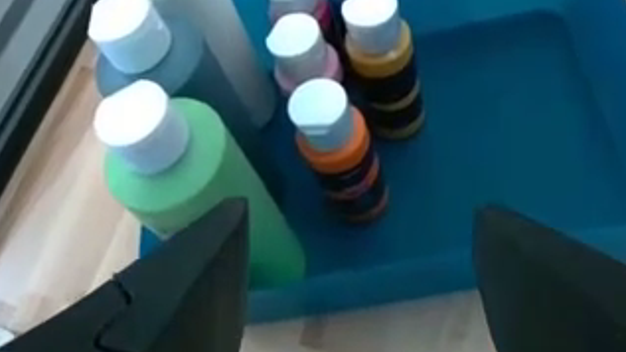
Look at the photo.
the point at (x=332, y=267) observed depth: 350 millimeters
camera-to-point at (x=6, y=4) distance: 1888 millimeters
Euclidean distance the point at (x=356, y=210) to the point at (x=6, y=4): 1897 millimeters
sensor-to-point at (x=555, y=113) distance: 362 millimeters
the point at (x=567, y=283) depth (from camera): 77 millimeters
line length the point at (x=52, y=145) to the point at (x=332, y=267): 220 millimeters
